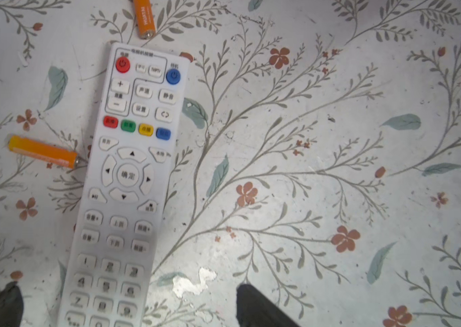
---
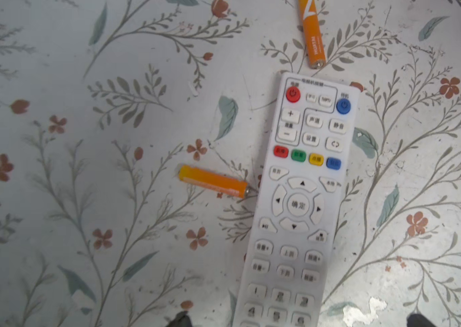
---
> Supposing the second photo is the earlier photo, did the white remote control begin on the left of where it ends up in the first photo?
No
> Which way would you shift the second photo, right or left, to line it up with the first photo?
Left
